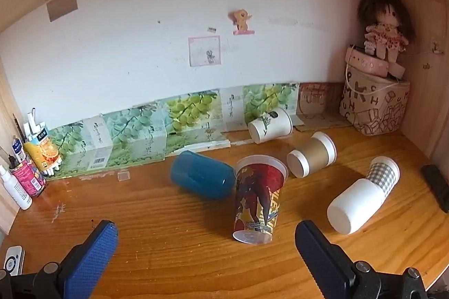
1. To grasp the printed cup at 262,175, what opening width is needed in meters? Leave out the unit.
0.061
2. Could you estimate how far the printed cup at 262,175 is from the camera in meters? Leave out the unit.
0.293
